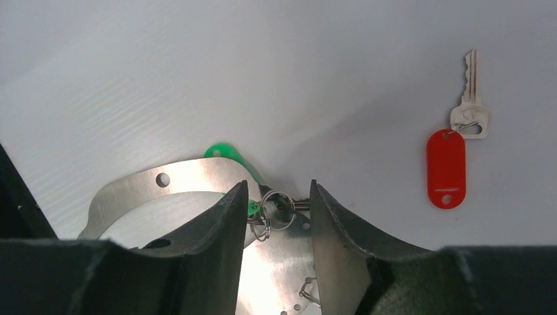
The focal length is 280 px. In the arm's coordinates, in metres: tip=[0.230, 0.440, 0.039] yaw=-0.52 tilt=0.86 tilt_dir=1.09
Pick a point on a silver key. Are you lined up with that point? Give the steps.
Silver key: at (470, 114)
Spot straight below the gripper: (280, 183)
Gap right in the image ≈ 0.117 m
Gap up in the image ≈ 0.043 m
Image right, in the arm's axes = (cos(yaw), sin(yaw)) = (cos(-0.52), sin(-0.52)) = (0.868, -0.497)
Image up, in the arm's axes = (-sin(yaw), cos(yaw)) = (0.497, 0.868)
Move = gap right × image right + gap up × image up = 0.117 × (0.868, -0.497) + 0.043 × (0.497, 0.868) = (0.123, -0.021) m
Target = tip + move = (0.230, 0.440) + (0.123, -0.021) = (0.353, 0.419) m
Length of the move = √(0.123² + (-0.021)²) = 0.125 m
Lined up (within 0.02 m)? 0.125 ≥ 0.02, so no
